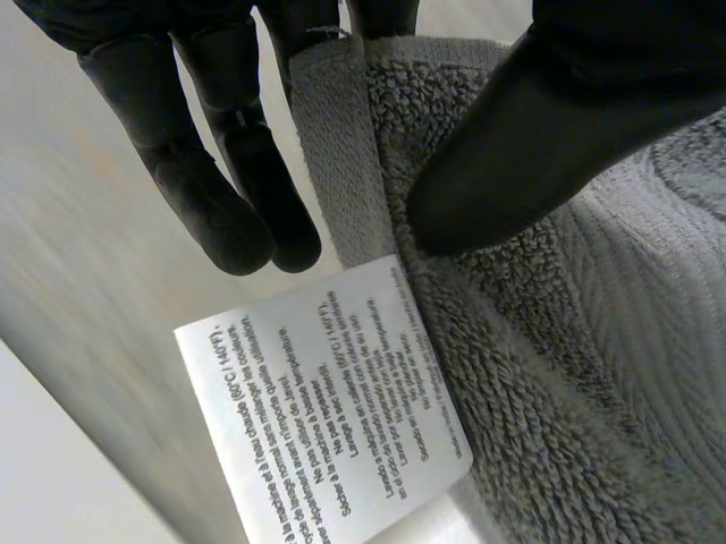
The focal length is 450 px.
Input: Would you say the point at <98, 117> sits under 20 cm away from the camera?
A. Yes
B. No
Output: B
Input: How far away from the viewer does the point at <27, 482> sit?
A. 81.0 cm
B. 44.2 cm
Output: B
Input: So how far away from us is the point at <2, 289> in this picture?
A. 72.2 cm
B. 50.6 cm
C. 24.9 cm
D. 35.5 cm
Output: B
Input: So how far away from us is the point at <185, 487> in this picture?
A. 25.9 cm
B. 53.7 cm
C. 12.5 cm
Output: B
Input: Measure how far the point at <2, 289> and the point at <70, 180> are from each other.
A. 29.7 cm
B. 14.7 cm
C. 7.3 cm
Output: B
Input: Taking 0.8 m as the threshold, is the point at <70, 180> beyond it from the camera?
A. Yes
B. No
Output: B
